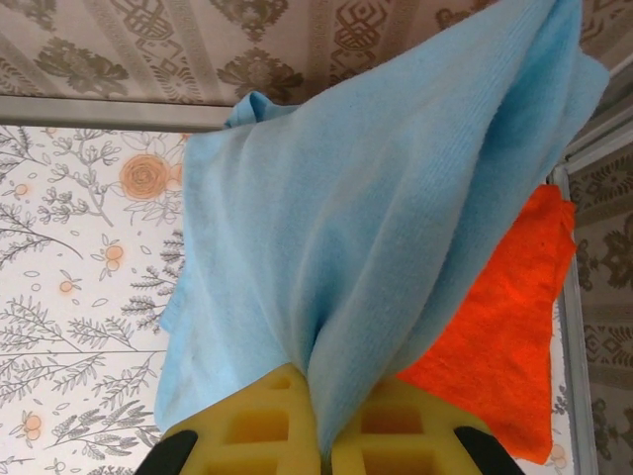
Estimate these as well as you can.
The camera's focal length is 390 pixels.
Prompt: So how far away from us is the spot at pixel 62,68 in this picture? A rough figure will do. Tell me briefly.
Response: The camera is 303 millimetres from the spot at pixel 62,68.

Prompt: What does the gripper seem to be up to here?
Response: Gripping and lifting a piece of fabric

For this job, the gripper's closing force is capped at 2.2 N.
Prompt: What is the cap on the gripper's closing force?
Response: 2.2 N

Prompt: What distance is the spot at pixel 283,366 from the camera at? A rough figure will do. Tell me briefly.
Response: I'd estimate 87 millimetres.

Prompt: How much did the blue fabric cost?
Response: The photo can't tell us what the blue fabric cost.

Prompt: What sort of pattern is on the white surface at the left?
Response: Line-drawn leafy sprigs and peach flowers

